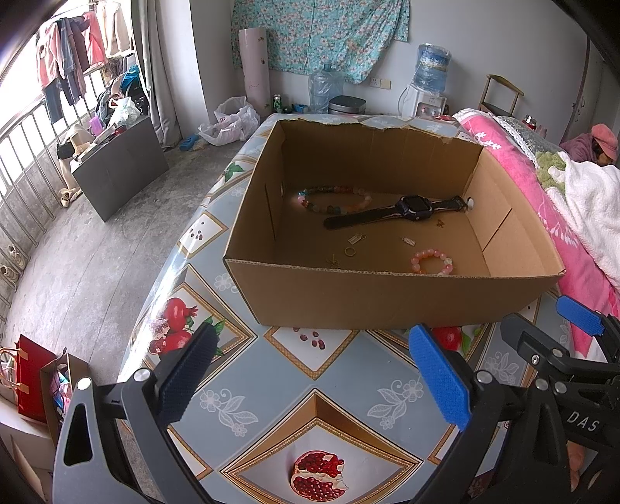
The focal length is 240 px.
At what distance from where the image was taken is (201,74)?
1092 millimetres

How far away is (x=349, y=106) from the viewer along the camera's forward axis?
4.412 ft

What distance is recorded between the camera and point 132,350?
21.3 centimetres

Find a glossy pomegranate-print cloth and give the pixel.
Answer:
(310,407)

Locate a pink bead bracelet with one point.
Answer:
[431, 262]

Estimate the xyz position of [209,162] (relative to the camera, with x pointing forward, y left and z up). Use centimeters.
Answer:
(126.7, 61.1, 59.9)

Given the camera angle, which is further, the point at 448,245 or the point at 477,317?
the point at 448,245

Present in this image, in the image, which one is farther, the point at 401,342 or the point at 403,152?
the point at 403,152

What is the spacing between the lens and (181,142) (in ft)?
4.762

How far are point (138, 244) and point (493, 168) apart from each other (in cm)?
126.3

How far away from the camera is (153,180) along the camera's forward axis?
3.917ft

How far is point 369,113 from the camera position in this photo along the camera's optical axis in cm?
173.6

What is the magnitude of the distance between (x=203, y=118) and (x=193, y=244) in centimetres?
157.3

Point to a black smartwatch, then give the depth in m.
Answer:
(414, 203), 0.311 m

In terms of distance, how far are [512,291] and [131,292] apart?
111.3 cm

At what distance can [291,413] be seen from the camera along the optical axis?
0.183 m

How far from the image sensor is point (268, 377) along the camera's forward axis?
0.665 feet

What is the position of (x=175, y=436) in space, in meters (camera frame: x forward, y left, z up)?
(0.160, 0.134, -0.174)

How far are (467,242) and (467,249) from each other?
0.014 meters

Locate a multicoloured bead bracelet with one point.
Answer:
(333, 199)

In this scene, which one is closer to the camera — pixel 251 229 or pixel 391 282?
pixel 391 282

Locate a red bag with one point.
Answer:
(32,380)

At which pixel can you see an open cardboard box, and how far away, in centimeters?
[388, 302], 16.7 centimeters
